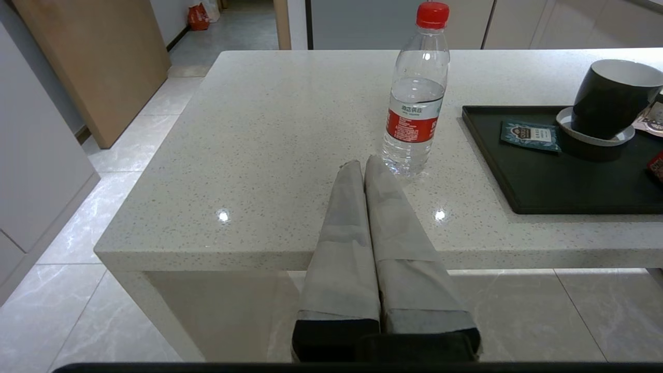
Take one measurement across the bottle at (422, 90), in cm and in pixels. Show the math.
True size ≈ 6.2 cm
Endpoints: (391, 84), (444, 94)
Apparent size = sqrt((444 - 391)^2 + (94 - 84)^2) = 54 px
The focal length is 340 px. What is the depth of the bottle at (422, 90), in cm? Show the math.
Distance = focal length * true size / apparent size = 340 * 6.2 / 54 = 39.0 cm
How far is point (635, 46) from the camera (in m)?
1.257
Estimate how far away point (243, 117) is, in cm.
57.9
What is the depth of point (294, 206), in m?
0.426
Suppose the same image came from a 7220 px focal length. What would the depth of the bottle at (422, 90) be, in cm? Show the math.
Distance = focal length * true size / apparent size = 7220 * 6.2 / 54 = 829.0 cm
